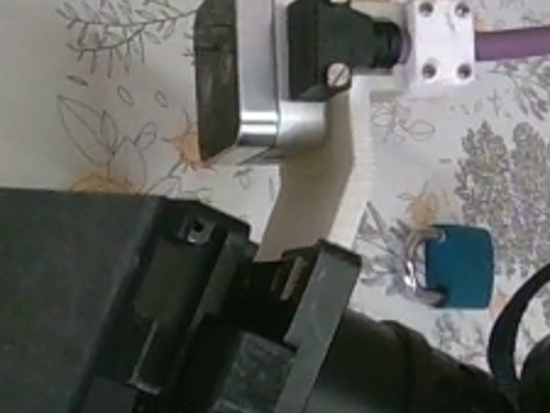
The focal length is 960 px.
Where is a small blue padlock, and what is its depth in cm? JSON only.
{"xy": [451, 260], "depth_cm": 41.3}
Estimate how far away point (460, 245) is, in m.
0.415
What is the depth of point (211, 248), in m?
0.199
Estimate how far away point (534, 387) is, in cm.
20.9
